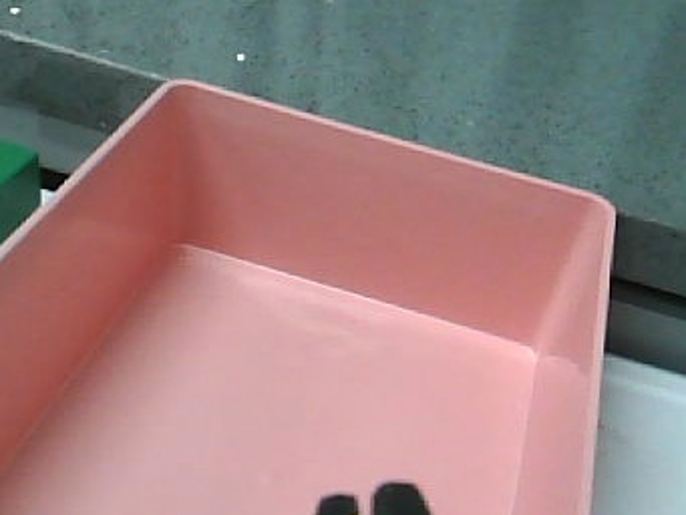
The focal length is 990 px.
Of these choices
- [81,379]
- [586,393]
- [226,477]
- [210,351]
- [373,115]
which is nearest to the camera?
[586,393]

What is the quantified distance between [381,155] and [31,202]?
194 mm

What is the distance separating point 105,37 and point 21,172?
0.093 metres

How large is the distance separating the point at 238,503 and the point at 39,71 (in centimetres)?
27.0

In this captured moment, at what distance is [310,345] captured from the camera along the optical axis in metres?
0.519

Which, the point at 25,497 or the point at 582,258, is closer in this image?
the point at 25,497

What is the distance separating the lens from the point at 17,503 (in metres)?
0.408

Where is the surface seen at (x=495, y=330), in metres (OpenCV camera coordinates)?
(0.086, 0.041, 0.551)

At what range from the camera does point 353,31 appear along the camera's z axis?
0.635 meters

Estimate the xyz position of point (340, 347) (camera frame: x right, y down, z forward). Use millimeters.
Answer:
(-1, 47, 522)

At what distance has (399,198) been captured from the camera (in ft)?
1.706

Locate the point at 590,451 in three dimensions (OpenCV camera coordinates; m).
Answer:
(0.090, 0.070, 0.356)

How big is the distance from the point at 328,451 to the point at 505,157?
0.621 ft

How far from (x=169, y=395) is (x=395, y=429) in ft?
0.361

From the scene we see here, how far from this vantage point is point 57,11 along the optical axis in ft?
1.892

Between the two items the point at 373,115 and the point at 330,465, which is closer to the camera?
the point at 330,465

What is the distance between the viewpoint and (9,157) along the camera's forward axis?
531mm

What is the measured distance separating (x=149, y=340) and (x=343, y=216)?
0.122 metres

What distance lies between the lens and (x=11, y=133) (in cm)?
58.3

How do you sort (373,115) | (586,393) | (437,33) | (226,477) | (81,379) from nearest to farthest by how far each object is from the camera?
(586,393) < (226,477) < (81,379) < (373,115) < (437,33)

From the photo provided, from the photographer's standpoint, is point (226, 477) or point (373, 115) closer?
point (226, 477)

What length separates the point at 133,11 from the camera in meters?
0.596

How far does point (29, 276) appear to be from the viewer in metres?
0.405
